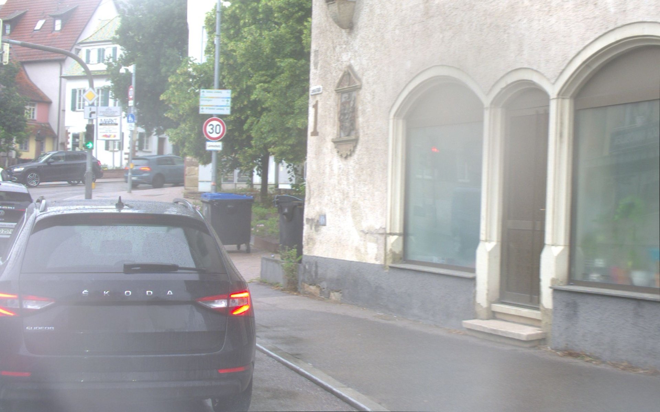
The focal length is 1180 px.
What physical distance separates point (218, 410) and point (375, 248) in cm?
845

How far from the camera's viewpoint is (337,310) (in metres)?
14.8

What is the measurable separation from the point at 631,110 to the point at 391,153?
183 inches

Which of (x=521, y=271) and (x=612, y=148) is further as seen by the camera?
(x=521, y=271)

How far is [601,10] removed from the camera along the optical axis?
34.3ft

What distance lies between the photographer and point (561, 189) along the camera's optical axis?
11.1m

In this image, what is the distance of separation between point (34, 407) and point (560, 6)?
6.73 metres

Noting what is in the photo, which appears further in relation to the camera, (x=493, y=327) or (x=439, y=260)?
(x=439, y=260)

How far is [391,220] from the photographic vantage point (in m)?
14.6

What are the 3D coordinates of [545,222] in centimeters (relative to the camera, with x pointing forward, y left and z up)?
(1151, -212, -21)

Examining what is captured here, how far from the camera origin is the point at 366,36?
608 inches

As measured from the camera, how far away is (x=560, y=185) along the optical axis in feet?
36.3

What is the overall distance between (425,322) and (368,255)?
1.91m

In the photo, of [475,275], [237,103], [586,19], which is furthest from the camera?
[237,103]

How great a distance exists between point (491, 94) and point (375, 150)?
9.60 ft

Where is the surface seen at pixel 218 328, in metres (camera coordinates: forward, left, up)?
(6.64, 0.61, -0.71)

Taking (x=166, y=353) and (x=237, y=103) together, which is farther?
(x=237, y=103)

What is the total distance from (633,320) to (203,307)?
4496 mm

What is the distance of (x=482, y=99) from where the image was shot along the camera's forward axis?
1290cm

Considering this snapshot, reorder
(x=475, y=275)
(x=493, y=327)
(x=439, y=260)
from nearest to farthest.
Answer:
(x=493, y=327) < (x=475, y=275) < (x=439, y=260)

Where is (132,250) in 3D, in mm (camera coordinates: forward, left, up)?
(6659, 1105, -274)

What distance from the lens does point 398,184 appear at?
47.4 ft

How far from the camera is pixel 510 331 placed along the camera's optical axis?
11504mm
